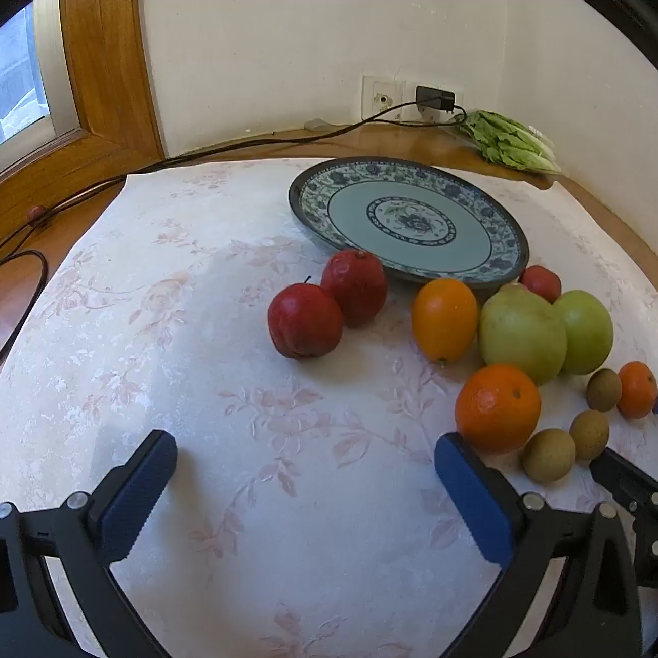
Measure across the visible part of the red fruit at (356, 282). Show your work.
Real size ≈ 3.2 cm
Edges: (336, 253), (377, 313)
Size in the image = sqrt((377 - 336)^2 + (313 - 253)^2) = 73 px
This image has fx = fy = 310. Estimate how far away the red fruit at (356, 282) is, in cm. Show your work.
Distance from the camera = focal length * real size / size in the image = 310 * 3.2 / 73 = 13.6 cm
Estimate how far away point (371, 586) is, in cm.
8.0
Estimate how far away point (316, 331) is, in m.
0.117
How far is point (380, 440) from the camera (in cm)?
11.3
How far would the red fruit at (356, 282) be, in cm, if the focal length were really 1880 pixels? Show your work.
Distance from the camera = focal length * real size / size in the image = 1880 * 3.2 / 73 = 82.4 cm
